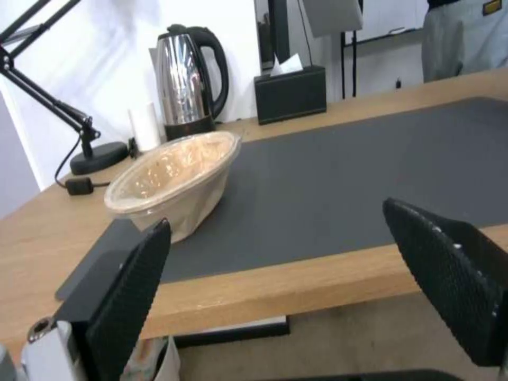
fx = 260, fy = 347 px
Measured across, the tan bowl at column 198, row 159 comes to 12.8 centimetres.
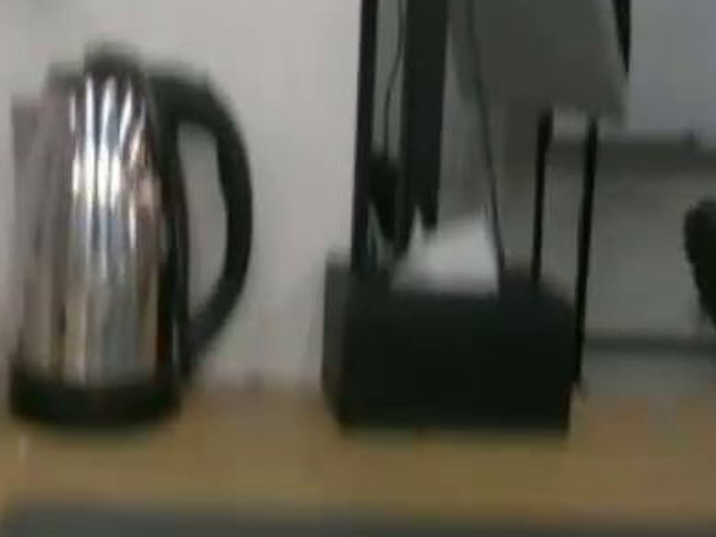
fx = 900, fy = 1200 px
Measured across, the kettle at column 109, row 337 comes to 20.4 centimetres.
